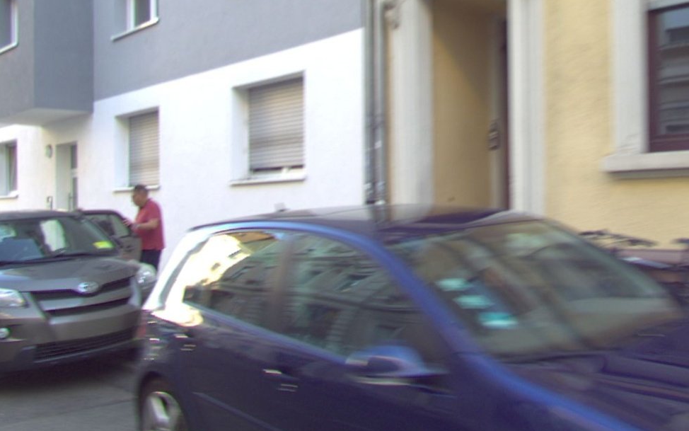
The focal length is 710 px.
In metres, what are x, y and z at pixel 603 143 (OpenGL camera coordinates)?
(2.30, 0.62, -5.99)

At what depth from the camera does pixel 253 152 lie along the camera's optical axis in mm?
10626

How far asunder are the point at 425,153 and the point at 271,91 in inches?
131

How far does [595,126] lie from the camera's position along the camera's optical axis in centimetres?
605

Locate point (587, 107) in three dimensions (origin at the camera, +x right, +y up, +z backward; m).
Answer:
(2.20, 0.95, -6.12)

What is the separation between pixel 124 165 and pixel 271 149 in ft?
15.3

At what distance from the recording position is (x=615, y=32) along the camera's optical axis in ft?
19.2

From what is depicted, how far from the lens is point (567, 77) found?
6.27 meters

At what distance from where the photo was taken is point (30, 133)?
17.2m

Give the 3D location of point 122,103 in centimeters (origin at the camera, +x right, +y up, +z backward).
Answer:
(-394, 197, -1346)

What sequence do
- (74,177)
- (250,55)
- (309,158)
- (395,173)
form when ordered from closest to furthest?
(395,173)
(309,158)
(250,55)
(74,177)

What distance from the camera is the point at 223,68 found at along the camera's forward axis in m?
10.7

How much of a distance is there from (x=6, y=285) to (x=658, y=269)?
540 cm

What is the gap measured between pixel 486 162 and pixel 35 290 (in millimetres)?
4972

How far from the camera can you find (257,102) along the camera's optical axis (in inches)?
416

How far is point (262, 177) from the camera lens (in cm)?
1055

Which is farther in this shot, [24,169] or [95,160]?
[24,169]

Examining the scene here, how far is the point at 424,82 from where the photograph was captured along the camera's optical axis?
7.73 meters

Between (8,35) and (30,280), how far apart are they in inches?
414

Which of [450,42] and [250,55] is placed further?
[250,55]

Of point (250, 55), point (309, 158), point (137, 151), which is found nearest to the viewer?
point (309, 158)

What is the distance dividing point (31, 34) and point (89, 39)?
97 cm

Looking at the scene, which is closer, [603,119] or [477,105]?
[603,119]
